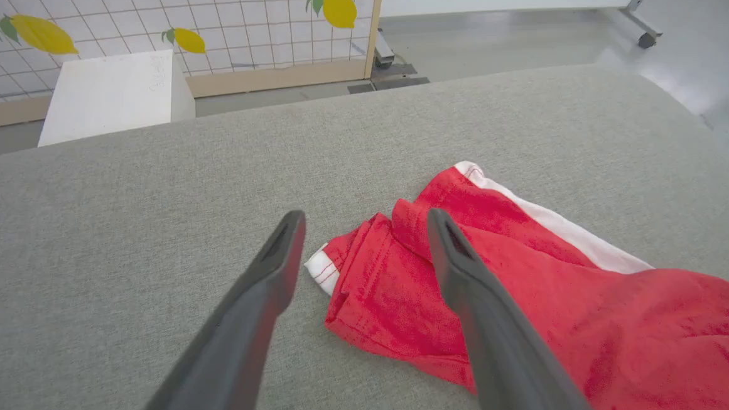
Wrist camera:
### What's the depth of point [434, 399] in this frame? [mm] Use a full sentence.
The distance between the lens and point [434, 399] is 177 millimetres.

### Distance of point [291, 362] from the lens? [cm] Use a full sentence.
The estimated depth of point [291, 362] from the camera is 17.5 centimetres.

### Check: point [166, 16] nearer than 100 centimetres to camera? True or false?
True.

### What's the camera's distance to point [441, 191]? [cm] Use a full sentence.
From the viewpoint of this photo, point [441, 191] is 23.3 centimetres away.

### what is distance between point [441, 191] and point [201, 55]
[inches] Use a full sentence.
The segment joining point [441, 191] and point [201, 55] has a length of 24.4 inches.

